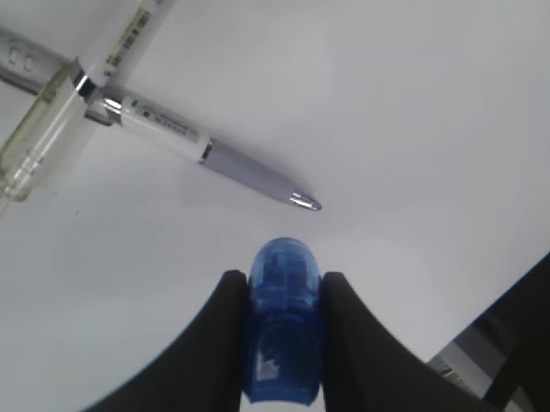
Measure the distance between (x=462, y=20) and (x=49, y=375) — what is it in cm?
24.3

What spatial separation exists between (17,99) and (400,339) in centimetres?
20.8

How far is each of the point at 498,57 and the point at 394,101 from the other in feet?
0.145

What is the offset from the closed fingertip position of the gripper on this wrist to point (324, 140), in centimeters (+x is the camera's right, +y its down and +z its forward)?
(1.8, -5.3, 5.6)

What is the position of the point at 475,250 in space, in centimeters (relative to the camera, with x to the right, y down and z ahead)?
(9.8, 2.8, 20.8)

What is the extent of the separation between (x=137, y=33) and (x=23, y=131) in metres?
0.051

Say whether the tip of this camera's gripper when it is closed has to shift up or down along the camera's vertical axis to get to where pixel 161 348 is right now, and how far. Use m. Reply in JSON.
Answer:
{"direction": "down", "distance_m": 0.045}

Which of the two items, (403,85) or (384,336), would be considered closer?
(384,336)

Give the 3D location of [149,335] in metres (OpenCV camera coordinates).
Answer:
(-0.060, 0.069, 0.204)

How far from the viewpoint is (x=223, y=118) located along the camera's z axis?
0.168 meters

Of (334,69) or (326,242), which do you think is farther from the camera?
(326,242)

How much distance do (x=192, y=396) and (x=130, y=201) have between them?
0.410 feet

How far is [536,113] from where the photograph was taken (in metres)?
0.183

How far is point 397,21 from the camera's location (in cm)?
16.2

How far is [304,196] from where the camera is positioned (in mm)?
179

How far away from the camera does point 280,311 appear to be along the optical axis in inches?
3.67

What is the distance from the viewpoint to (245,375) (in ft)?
0.320

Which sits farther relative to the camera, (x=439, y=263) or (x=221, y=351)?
(x=439, y=263)

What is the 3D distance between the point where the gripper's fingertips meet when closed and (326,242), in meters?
0.079

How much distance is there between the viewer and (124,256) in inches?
7.33

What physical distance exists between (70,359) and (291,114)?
6.17 inches

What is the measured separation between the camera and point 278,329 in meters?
0.093

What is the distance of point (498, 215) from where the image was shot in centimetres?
20.1

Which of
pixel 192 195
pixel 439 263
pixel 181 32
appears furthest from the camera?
pixel 439 263

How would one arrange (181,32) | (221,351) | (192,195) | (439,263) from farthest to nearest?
(439,263) → (192,195) → (181,32) → (221,351)

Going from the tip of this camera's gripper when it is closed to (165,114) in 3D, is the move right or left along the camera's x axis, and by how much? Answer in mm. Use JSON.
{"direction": "left", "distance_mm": 44}

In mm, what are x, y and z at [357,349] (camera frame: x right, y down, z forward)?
(16, 30, 80)
